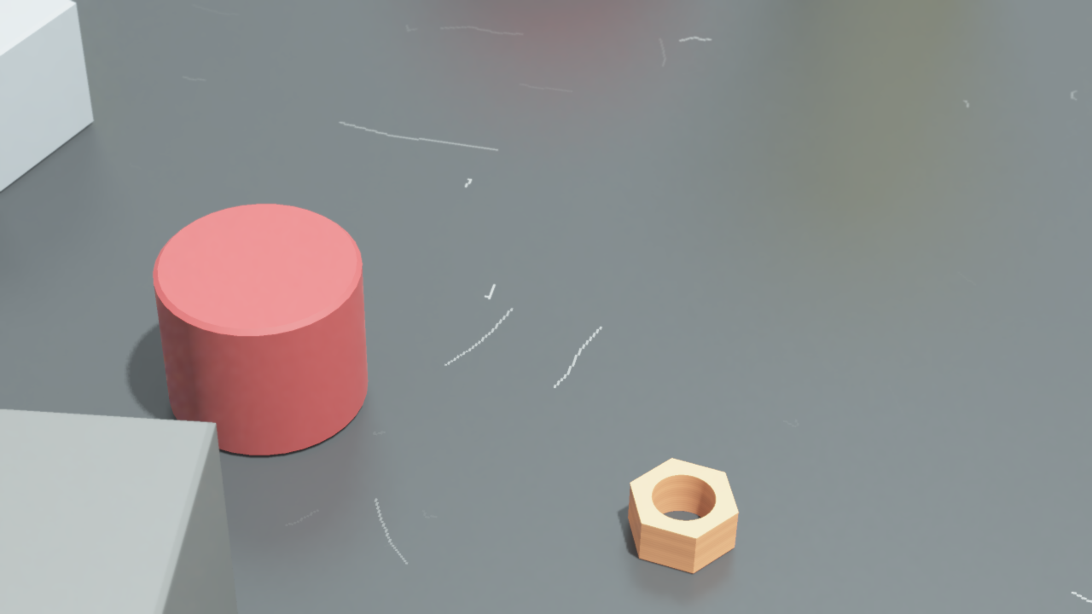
Q1. What depth does the camera see the cylinder at (263,327) at?
A1. 34.0 cm.

Q2. Could you work out the distance between the spot at (57,611) and the nut at (686,495)?
A2. 12.6 cm.

Q3. Less than 50 cm between the lens and the nut at (686,495)?
A3. Yes.

Q4. How long would a straight line from the spot at (519,8) to the cylinder at (263,327) be?
A4. 15.2 cm.

Q5. Which one is more distant from the lens: the spot at (57,611) or the spot at (519,8)?
A5. The spot at (519,8).

